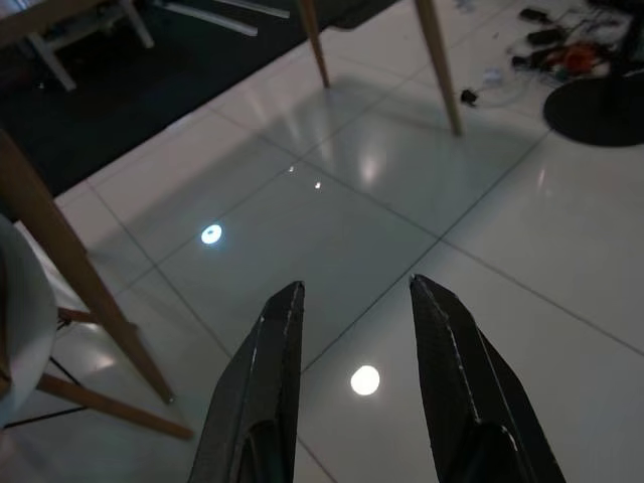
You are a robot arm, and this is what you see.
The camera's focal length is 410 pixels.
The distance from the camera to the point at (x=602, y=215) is 92 centimetres.
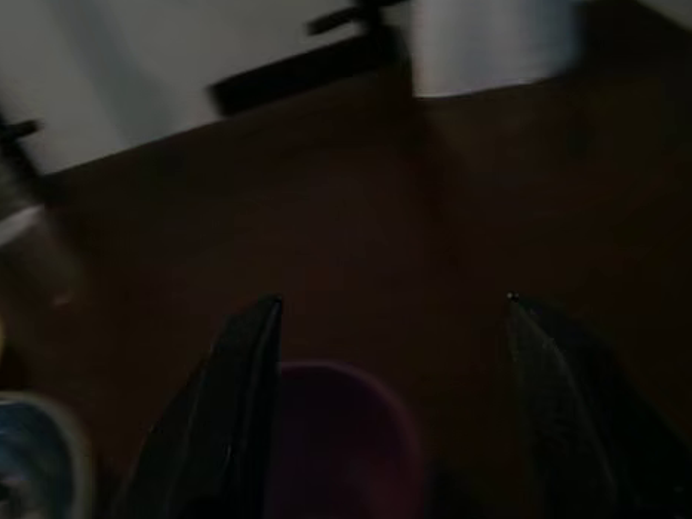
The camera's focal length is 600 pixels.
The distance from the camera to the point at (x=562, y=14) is 40 centimetres.
